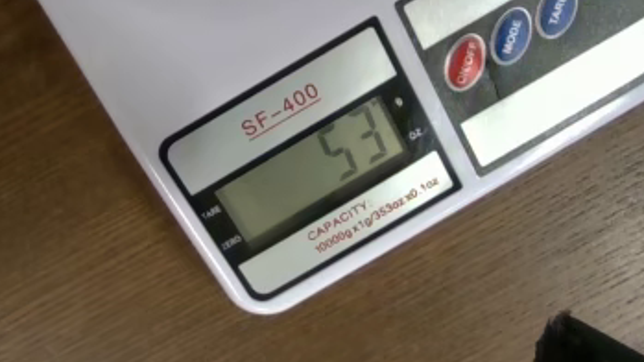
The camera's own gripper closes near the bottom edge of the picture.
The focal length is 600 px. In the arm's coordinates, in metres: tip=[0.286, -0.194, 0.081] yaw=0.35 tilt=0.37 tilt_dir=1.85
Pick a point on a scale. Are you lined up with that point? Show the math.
Scale: at (362, 19)
Going straight down, the gripper lands at: (255, 230)
Error right in the picture ~ 0.028 m
Error up in the picture ~ 0.058 m
Picture right, in the arm's axes = (cos(yaw), sin(yaw)) = (cos(0.35), sin(0.35)) = (0.939, 0.343)
Picture up, in the arm's axes = (-sin(yaw), cos(yaw)) = (-0.343, 0.939)
Move = error right * picture right + error up * picture up = 0.028 * (0.939, 0.343) + 0.058 * (-0.343, 0.939) = (0.006, 0.064) m
Goal = tip + move = (0.286, -0.194) + (0.006, 0.064) = (0.292, -0.130) m
Distance to move = sqrt(0.006**2 + 0.064**2) = 0.064 m
Lined up (within 0.02 m)? 0.064 >= 0.02, so no
